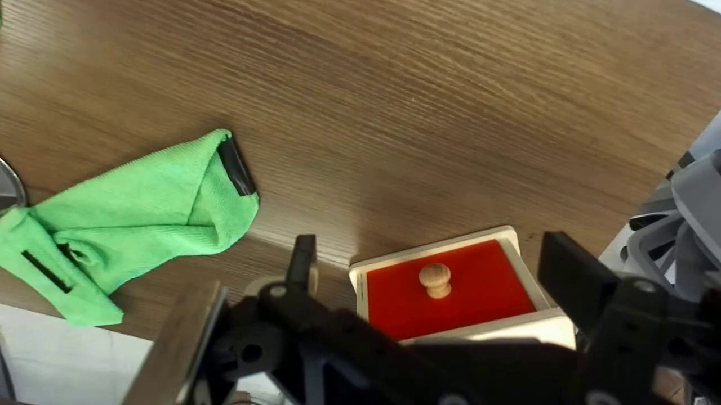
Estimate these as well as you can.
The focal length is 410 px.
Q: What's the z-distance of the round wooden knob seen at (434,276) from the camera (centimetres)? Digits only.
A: 30
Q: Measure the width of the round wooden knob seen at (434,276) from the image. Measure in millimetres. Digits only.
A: 21
